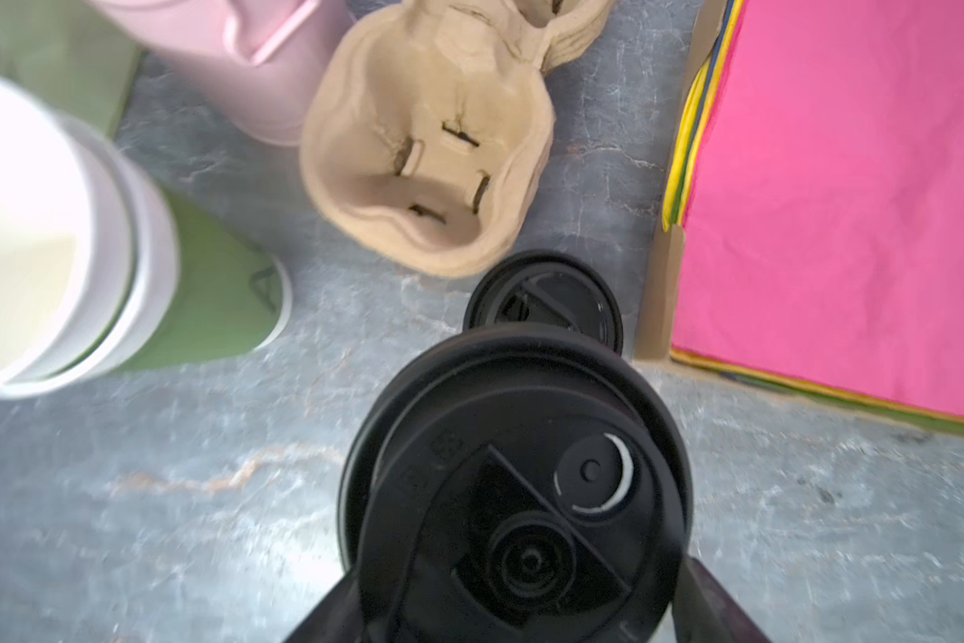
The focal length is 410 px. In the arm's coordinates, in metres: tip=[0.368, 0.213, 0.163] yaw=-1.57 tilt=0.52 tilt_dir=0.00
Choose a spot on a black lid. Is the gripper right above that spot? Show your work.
Black lid: pixel (539, 285)
Where the gripper would land: (519, 583)
Gap right in the image ≈ 0.011 m
Gap up in the image ≈ 0.087 m
Image right, in the arm's axes = (cos(yaw), sin(yaw)) = (cos(-1.57), sin(-1.57)) = (0.001, -1.000)
Image up, in the arm's axes = (-sin(yaw), cos(yaw)) = (1.000, 0.001)
Move = gap right × image right + gap up × image up = 0.011 × (0.001, -1.000) + 0.087 × (1.000, 0.001) = (0.087, -0.011) m
Goal = tip + move = (0.368, 0.213) + (0.087, -0.011) = (0.455, 0.202) m
Length of the move = √(0.087² + (-0.011)²) = 0.088 m
Lined up (within 0.02 m)? 0.088 ≥ 0.02, so no
